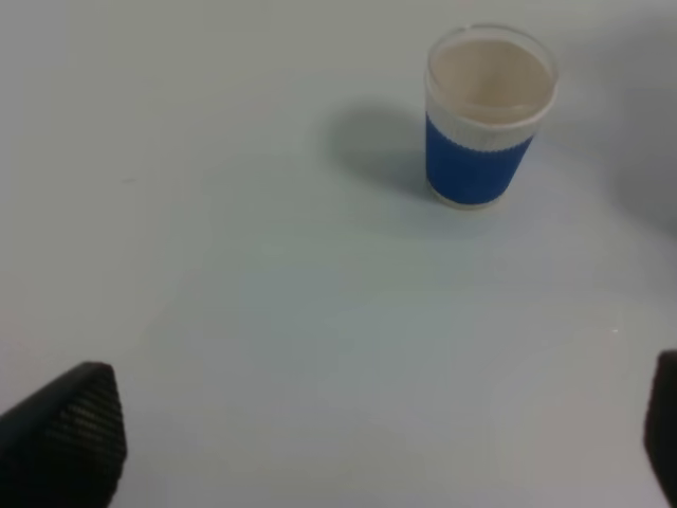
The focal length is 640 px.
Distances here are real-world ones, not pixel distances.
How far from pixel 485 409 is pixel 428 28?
0.31 m

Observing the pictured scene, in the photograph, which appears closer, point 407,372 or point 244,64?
point 407,372

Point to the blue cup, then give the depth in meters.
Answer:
[488,116], 0.330 meters

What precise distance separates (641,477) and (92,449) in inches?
11.66

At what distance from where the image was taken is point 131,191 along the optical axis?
1.387ft

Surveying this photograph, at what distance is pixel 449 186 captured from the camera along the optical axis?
39.4 cm

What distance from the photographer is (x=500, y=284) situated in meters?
0.38

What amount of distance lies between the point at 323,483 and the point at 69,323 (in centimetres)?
17.3

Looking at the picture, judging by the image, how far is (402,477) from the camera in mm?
325

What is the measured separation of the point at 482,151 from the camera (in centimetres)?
35.1

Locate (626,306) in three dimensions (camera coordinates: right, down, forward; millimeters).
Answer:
(164, 28, 376)

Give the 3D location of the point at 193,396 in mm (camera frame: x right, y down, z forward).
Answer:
(-82, 75, 349)

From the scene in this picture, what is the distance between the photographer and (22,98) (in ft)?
1.54

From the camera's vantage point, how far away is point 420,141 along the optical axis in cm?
44.4

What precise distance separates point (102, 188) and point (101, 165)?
20 millimetres

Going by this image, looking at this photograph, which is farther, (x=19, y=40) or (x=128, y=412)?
(x=19, y=40)

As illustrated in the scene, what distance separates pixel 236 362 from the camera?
359 mm
